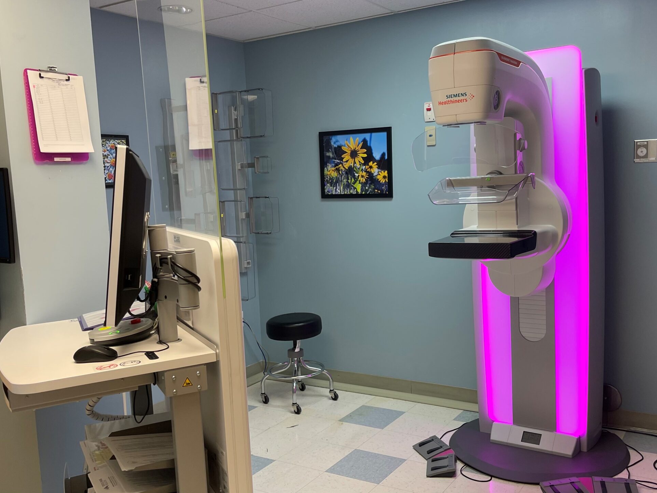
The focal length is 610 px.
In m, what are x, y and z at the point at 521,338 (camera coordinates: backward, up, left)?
(-3.04, -0.46, -0.97)

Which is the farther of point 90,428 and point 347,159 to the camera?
point 347,159

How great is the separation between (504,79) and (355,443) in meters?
2.11

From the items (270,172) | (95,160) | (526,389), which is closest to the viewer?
(95,160)

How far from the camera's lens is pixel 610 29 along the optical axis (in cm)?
315

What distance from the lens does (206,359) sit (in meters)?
1.73

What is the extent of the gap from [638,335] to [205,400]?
7.98ft

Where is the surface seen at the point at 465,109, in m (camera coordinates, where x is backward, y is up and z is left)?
(-2.19, 0.49, -0.50)

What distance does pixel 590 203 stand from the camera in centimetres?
285

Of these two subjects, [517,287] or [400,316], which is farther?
[400,316]

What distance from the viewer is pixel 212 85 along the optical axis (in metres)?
4.19

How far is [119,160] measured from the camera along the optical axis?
1.79 m

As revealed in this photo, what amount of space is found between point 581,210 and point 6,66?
250 cm

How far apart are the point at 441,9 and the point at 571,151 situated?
1347mm

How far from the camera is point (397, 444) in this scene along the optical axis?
3.33 meters

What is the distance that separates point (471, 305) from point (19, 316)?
8.16 feet

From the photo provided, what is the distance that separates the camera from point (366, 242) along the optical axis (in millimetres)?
4143

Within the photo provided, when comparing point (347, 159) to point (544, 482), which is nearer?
point (544, 482)

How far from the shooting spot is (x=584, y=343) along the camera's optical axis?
290cm

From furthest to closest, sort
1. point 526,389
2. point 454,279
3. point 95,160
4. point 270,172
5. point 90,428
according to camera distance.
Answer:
point 270,172 → point 454,279 → point 526,389 → point 95,160 → point 90,428

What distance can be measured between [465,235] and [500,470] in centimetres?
116

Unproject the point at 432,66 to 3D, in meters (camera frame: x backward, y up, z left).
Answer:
(-2.25, 0.67, -0.39)

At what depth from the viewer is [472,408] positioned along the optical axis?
3742 mm
